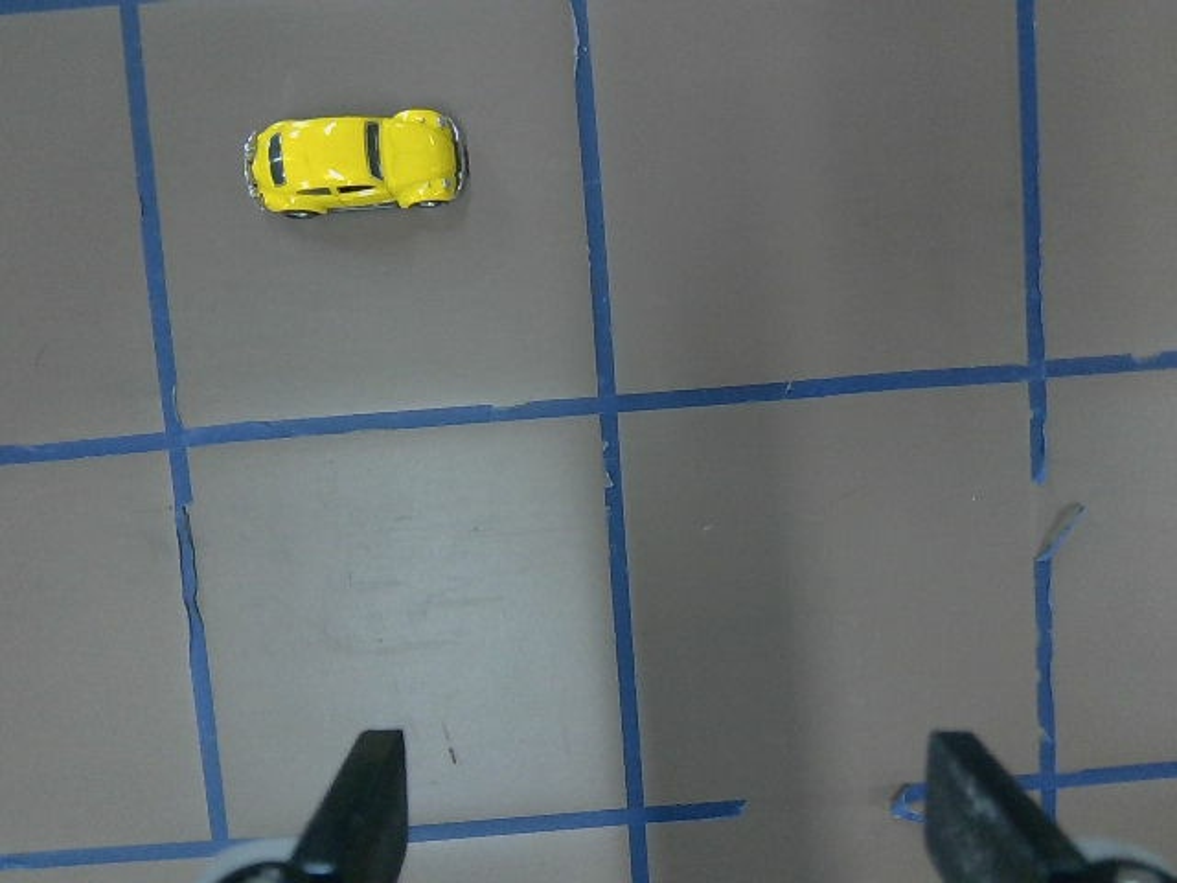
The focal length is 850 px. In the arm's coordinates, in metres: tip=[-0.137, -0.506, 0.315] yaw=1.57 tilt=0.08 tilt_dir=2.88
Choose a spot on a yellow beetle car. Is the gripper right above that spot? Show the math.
Yellow beetle car: at (328, 164)
Spot straight below the gripper: (608, 529)
Gap right in the picture ≈ -0.136 m
Gap up in the picture ≈ 0.192 m
Picture right, in the arm's axes = (cos(yaw), sin(yaw)) = (cos(1.57), sin(1.57)) = (0.001, 1.000)
Picture up, in the arm's axes = (-sin(yaw), cos(yaw)) = (-1.000, 0.001)
Move = gap right × picture right + gap up × picture up = -0.136 × (0.001, 1.000) + 0.192 × (-1.000, 0.001) = (-0.192, -0.136) m
Goal = tip + move = (-0.137, -0.506) + (-0.192, -0.136) = (-0.329, -0.642) m
Distance to move = √((-0.192)² + (-0.136)²) = 0.235 m
Lined up (within 0.02 m)? 0.235 ≥ 0.02, so no
